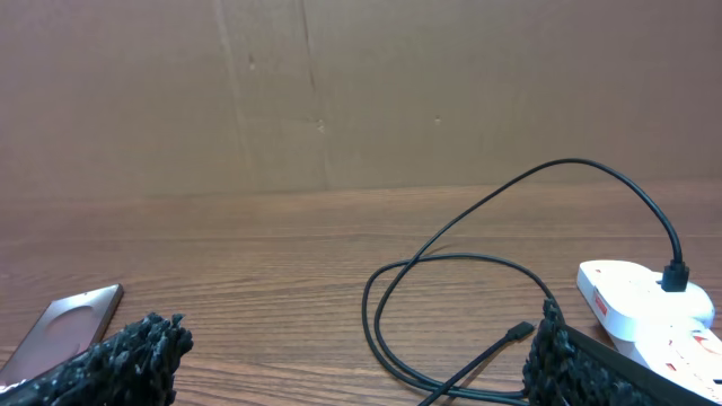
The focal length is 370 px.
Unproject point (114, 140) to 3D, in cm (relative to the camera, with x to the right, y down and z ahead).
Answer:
(-46.4, -11.7, 69.2)

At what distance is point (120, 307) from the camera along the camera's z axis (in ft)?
1.37

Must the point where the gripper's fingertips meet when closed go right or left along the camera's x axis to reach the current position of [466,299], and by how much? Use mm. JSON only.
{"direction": "right", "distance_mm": 109}

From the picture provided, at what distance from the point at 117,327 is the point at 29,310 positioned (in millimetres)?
140

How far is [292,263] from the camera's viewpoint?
45.9cm

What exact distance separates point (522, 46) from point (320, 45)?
298 mm

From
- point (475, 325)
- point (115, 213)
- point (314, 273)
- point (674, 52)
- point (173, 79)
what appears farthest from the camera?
point (115, 213)

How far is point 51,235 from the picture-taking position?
2.027 feet

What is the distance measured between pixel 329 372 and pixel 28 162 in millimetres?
819

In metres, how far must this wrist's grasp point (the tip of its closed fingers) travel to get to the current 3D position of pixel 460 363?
0.24

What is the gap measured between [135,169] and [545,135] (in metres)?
0.74

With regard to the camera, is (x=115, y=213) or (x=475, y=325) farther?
(x=115, y=213)

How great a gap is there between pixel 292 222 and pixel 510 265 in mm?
312

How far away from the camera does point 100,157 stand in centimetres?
71.2

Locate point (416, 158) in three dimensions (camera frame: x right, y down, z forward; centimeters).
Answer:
(9.9, -7.2, 61.5)

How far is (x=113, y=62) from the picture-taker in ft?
2.06

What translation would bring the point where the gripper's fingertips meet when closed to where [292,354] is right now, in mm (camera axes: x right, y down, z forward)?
(-58, 103, 233)

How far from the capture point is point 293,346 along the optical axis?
33.6cm

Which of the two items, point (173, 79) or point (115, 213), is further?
point (115, 213)

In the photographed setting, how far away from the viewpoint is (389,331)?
340 mm

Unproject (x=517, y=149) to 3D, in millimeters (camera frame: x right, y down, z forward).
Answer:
(255, -83, 583)

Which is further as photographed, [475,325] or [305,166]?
[305,166]

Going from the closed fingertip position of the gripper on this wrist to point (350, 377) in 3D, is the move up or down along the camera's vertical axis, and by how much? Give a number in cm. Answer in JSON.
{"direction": "down", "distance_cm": 11.0}

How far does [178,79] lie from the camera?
623mm

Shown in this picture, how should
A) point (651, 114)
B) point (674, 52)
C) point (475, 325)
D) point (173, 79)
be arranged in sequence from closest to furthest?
point (475, 325) → point (674, 52) → point (651, 114) → point (173, 79)

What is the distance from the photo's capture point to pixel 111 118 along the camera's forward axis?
0.68 metres

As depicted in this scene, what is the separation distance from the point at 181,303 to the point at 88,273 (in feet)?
0.60
